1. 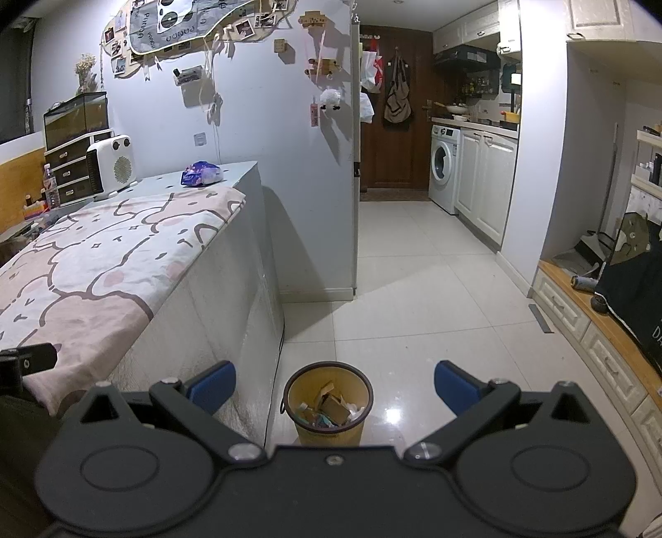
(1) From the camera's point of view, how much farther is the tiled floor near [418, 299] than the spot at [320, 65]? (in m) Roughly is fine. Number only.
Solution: 0.6
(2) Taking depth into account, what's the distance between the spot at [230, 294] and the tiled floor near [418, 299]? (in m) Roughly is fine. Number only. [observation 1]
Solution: 1.1
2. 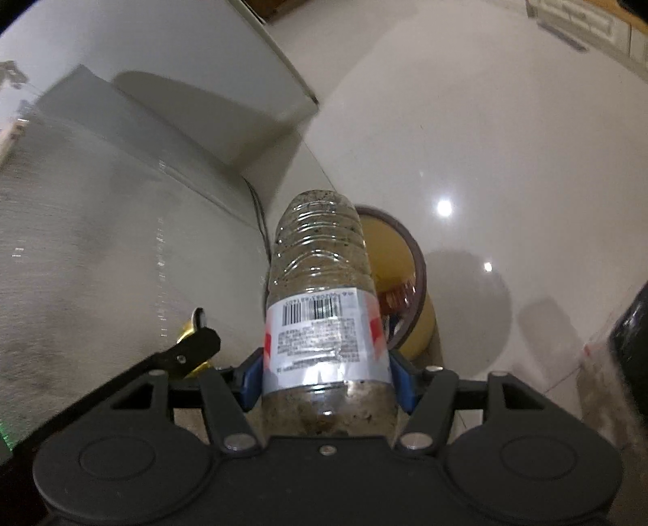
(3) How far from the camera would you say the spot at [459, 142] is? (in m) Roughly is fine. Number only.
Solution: 0.7
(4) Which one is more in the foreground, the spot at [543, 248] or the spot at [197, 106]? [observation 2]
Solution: spot at [543, 248]
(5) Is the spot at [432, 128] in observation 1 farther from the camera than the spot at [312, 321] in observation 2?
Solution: yep
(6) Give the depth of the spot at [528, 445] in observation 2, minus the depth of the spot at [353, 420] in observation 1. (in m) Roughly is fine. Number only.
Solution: -0.7
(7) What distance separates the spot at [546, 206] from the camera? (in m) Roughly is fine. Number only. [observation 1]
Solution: 1.4
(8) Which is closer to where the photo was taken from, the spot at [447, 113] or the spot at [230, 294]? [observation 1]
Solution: spot at [230, 294]
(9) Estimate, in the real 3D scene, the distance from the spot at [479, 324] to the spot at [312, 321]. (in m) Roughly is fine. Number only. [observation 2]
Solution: 0.5
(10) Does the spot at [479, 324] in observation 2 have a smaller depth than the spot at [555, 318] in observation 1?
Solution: yep
